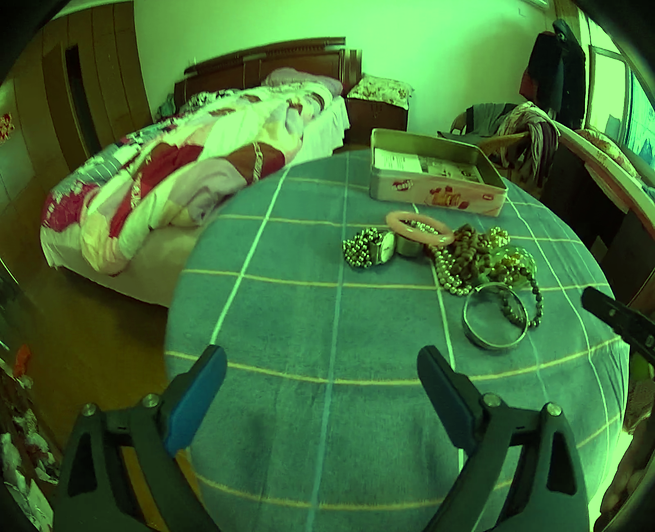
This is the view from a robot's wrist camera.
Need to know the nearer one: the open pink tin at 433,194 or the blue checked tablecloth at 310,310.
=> The blue checked tablecloth sits closer.
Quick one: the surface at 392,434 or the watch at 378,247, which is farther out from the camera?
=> That's the watch at 378,247.
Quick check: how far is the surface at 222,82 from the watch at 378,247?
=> Roughly 269.6 centimetres in a straight line.
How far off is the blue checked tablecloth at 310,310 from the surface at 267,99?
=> 109.1 centimetres
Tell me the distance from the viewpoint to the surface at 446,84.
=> The depth is 156.5 centimetres.
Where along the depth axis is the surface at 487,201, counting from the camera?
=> Roughly 27.3 centimetres.
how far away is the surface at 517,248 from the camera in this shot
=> Roughly 20.3 centimetres from the viewpoint.
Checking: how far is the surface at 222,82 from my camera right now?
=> 178.7 centimetres, roughly.
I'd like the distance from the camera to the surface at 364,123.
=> Approximately 180.4 centimetres.
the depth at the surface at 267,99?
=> Roughly 88.8 centimetres.
